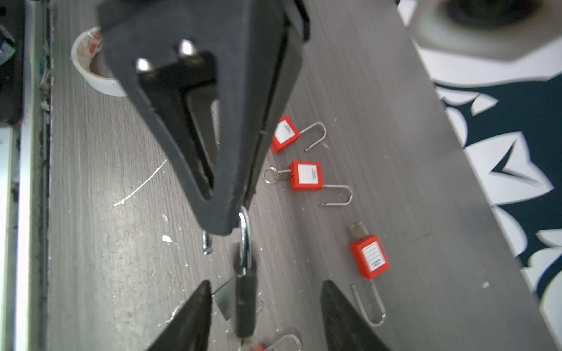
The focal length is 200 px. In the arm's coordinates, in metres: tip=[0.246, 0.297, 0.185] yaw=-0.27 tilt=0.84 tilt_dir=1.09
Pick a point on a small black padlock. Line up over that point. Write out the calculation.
Small black padlock: at (245, 303)
Going straight down, the gripper lands at: (234, 267)
Error right in the picture ≈ -0.011 m, ignoring height (the point only appears right of the landing spot because of the viewpoint)
Error up in the picture ≈ -0.003 m
Picture right, in the arm's axes = (cos(yaw), sin(yaw)) = (cos(-0.27), sin(-0.27)) = (0.964, -0.267)
Picture up, in the arm's axes = (-sin(yaw), cos(yaw)) = (0.267, 0.964)
Move = error right × picture right + error up × picture up = -0.011 × (0.964, -0.267) + (-0.003) × (0.267, 0.964) = (-0.011, 0.000) m
New position = tip + move = (0.246, 0.297) + (-0.011, 0.000) = (0.235, 0.297) m
Distance to move = √((-0.011)² + 0.000²) = 0.011 m
Lined up already (within 0.02 m)? 0.011 < 0.02, so yes
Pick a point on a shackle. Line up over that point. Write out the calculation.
Shackle: at (245, 240)
Going straight down, the gripper lands at: (234, 267)
Error right in the picture ≈ -0.013 m, ignoring height (the point only appears right of the landing spot because of the viewpoint)
Error up in the picture ≈ 0.020 m
Picture right, in the arm's axes = (cos(yaw), sin(yaw)) = (cos(-0.27), sin(-0.27)) = (0.964, -0.267)
Picture up, in the arm's axes = (-sin(yaw), cos(yaw)) = (0.267, 0.964)
Move = error right × picture right + error up × picture up = -0.013 × (0.964, -0.267) + 0.020 × (0.267, 0.964) = (-0.007, 0.023) m
New position = tip + move = (0.246, 0.297) + (-0.007, 0.023) = (0.239, 0.320) m
Distance to move = √((-0.007)² + 0.023²) = 0.024 m
Lined up already (within 0.02 m)? 0.024 ≥ 0.02, so no
